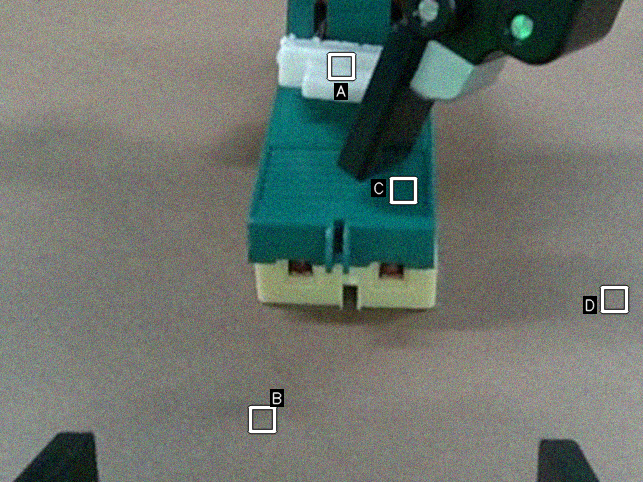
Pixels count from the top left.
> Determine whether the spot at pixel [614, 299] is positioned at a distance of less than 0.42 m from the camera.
yes
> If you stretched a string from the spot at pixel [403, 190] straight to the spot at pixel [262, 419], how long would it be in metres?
0.060
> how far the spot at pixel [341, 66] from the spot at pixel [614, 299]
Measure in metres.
0.089
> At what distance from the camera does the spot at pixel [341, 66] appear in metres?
0.180
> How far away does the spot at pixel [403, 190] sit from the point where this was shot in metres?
0.173
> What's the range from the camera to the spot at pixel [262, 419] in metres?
0.166
